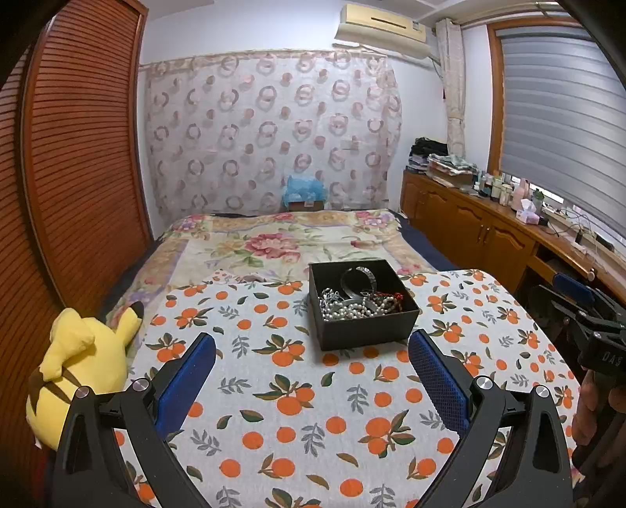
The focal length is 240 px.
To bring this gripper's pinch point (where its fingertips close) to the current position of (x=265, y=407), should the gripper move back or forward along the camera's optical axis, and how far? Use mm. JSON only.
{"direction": "forward", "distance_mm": 97}

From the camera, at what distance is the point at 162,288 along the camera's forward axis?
745mm

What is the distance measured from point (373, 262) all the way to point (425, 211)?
6.038 feet

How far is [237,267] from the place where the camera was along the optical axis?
97.9 cm

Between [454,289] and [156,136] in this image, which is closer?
[454,289]

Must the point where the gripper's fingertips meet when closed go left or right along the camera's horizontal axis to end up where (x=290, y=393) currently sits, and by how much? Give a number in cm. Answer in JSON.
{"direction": "left", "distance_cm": 2.5}

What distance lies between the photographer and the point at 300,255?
108.1 cm

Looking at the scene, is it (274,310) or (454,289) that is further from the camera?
(454,289)

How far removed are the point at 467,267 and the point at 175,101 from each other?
267.1cm

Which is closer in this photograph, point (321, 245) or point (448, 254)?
point (321, 245)

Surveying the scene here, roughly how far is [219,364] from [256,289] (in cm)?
15.7

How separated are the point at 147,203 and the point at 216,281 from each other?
5.427 ft

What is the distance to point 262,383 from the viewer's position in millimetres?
254

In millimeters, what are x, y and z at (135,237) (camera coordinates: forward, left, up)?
(969, 891, 144)

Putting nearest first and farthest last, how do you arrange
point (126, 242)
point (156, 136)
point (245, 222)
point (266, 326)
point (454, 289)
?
1. point (266, 326)
2. point (454, 289)
3. point (126, 242)
4. point (245, 222)
5. point (156, 136)

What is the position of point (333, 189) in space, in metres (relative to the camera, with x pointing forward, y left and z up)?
(2.132, -0.190, 0.705)

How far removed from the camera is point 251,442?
189 mm

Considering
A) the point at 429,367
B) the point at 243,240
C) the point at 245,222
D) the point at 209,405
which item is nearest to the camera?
the point at 429,367

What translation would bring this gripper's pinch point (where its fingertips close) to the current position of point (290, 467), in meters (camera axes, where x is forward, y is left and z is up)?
(0.039, 0.021, -0.157)

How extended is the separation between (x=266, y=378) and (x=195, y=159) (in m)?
2.080

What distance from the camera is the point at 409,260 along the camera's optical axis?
41.96 inches

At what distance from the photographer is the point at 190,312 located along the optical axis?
34.6 cm

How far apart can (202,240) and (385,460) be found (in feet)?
4.079

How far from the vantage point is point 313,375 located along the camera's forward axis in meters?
0.268

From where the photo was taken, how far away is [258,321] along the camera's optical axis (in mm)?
340

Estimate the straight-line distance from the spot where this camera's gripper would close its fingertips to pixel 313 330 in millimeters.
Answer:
208

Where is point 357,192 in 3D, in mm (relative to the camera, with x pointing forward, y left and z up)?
(2151, -416, 683)
